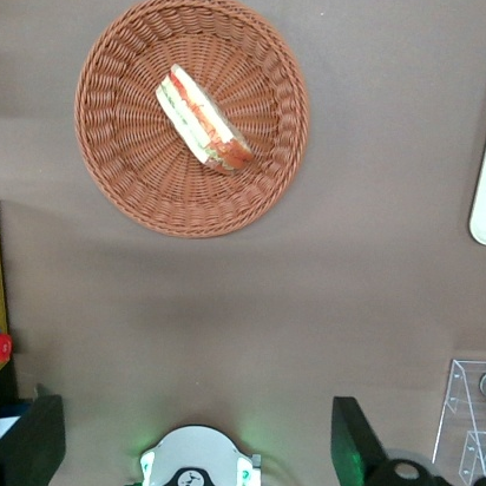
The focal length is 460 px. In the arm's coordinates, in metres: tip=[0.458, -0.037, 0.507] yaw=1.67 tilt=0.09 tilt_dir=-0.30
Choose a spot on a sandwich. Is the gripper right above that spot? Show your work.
Sandwich: at (205, 120)
Where the gripper would land: (236, 209)
Error right in the image ≈ -0.032 m
Error up in the image ≈ 0.113 m
Image right, in the arm's axes = (cos(yaw), sin(yaw)) = (cos(1.67), sin(1.67)) = (-0.099, 0.995)
Image up, in the arm's axes = (-sin(yaw), cos(yaw)) = (-0.995, -0.099)
Move = error right * image right + error up * image up = -0.032 * (-0.099, 0.995) + 0.113 * (-0.995, -0.099) = (-0.109, -0.043) m
Target = tip + move = (0.458, -0.037) + (-0.109, -0.043) = (0.349, -0.080) m
Length of the move = sqrt((-0.109)^2 + (-0.043)^2) = 0.117 m
Lined up (within 0.02 m)? 0.117 >= 0.02, so no
